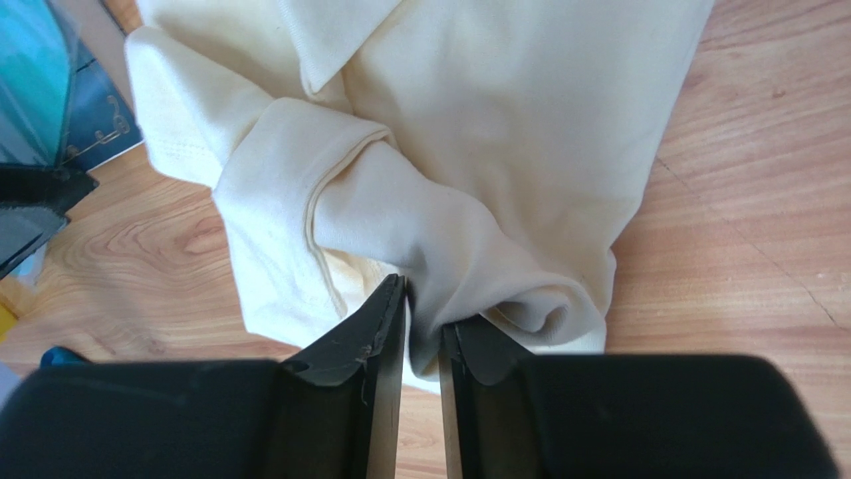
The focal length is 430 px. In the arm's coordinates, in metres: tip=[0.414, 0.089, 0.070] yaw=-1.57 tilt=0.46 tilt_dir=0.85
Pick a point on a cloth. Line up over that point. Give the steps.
Cloth: at (417, 137)
Going straight down, the gripper lands at: (460, 215)
Offset right in the picture ~ -0.015 m
Offset up in the picture ~ 0.037 m
Picture right, in the arm's axes = (cos(yaw), sin(yaw)) = (cos(-1.57), sin(-1.57)) = (0.001, -1.000)
Picture up, in the arm's axes = (-sin(yaw), cos(yaw)) = (1.000, 0.001)
Move = offset right * picture right + offset up * picture up = -0.015 * (0.001, -1.000) + 0.037 * (1.000, 0.001) = (0.037, 0.015) m
Goal = tip + move = (0.414, 0.089) + (0.037, 0.015) = (0.451, 0.104) m
Length of the move = sqrt(0.037**2 + 0.015**2) = 0.040 m
Lined up already (within 0.02 m)? 0.040 >= 0.02, so no
